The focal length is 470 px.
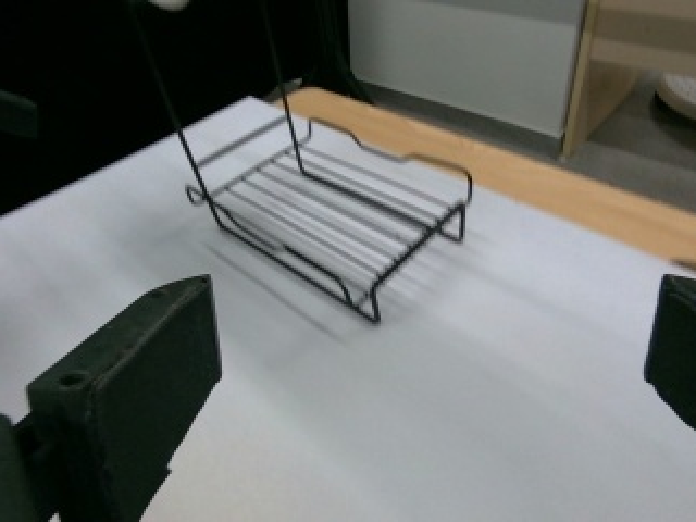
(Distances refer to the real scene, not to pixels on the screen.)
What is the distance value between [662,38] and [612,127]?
486 mm

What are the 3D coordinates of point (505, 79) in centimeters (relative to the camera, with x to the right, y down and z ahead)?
(49.9, -57.4, 145.1)

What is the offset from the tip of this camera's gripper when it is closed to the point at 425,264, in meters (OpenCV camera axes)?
(0.044, -0.004, 0.267)

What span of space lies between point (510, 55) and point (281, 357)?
1.38 metres

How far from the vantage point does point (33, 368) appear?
0.36 metres

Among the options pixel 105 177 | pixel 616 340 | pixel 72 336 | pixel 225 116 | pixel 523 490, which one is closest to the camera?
pixel 523 490

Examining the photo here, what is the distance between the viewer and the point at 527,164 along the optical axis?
484mm

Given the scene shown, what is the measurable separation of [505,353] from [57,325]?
34.3 centimetres

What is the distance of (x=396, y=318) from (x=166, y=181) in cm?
32.2

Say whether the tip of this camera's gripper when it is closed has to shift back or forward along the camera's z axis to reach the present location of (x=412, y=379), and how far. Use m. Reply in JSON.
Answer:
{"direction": "forward", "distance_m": 0.194}

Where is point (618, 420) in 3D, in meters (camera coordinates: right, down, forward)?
(0.158, 0.093, 0.262)

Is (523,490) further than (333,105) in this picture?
No

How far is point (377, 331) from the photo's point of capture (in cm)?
33.7

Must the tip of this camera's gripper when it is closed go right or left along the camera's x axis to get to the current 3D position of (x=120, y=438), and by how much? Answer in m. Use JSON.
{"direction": "left", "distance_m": 0.048}

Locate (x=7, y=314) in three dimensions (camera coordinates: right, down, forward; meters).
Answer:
(-0.277, 0.044, 0.409)

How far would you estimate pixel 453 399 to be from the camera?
11.41 inches

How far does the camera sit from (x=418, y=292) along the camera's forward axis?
0.36m

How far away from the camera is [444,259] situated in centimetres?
37.9

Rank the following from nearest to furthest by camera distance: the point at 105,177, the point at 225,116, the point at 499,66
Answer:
the point at 105,177 < the point at 225,116 < the point at 499,66

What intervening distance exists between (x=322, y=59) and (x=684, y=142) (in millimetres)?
1200

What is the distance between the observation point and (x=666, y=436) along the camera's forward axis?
0.25m

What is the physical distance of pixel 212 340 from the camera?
9.0 centimetres

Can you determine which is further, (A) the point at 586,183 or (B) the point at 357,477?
(A) the point at 586,183

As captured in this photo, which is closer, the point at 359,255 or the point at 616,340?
the point at 616,340

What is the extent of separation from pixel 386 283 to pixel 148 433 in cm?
30.5

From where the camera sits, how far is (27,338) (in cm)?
38.5

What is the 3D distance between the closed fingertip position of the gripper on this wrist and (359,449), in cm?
19.5
